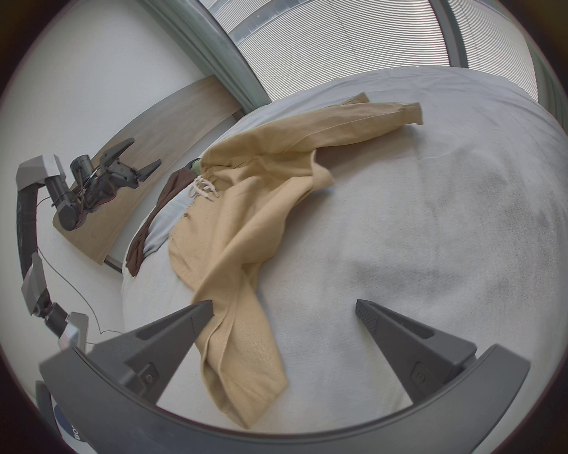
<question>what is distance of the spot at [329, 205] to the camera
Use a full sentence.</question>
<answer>From where the picture was taken, the spot at [329, 205] is about 0.143 metres away.</answer>
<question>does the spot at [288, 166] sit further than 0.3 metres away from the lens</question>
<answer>nope</answer>
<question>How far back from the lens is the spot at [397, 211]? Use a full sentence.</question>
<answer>The estimated depth of the spot at [397, 211] from the camera is 0.104 metres.</answer>
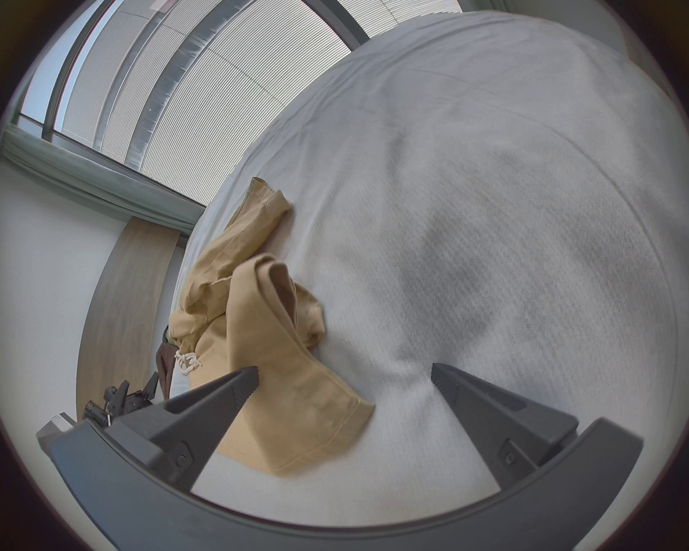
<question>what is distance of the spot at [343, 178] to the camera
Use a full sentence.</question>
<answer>From where the picture was taken, the spot at [343, 178] is about 0.164 metres away.</answer>
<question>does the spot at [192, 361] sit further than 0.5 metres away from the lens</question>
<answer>nope</answer>
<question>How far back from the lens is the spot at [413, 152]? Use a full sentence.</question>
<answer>The estimated depth of the spot at [413, 152] from the camera is 0.122 metres.</answer>
